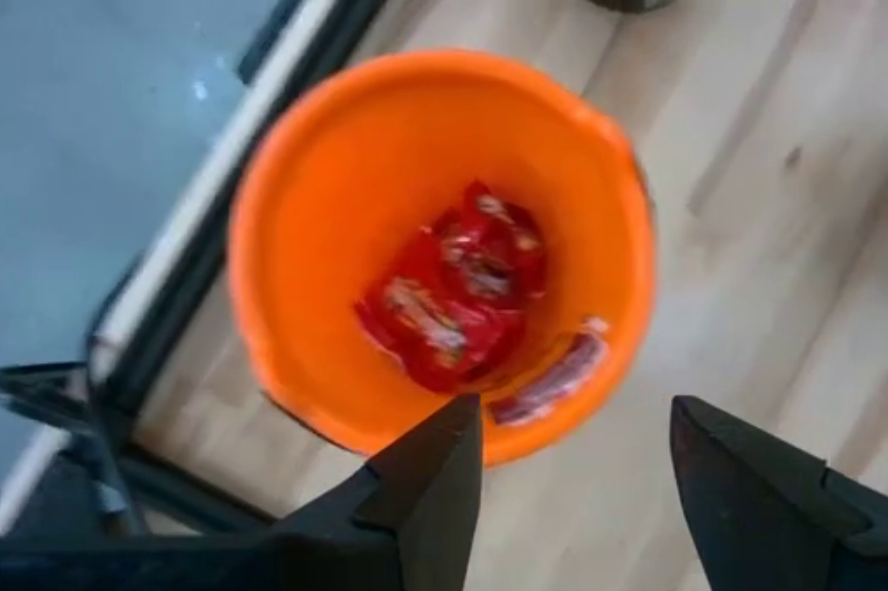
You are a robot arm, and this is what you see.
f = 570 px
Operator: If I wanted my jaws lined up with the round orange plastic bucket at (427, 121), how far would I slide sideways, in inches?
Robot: left by 2.2 in
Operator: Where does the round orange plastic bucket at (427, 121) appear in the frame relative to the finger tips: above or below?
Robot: above
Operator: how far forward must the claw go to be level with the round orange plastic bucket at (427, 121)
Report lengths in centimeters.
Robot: 17.4 cm
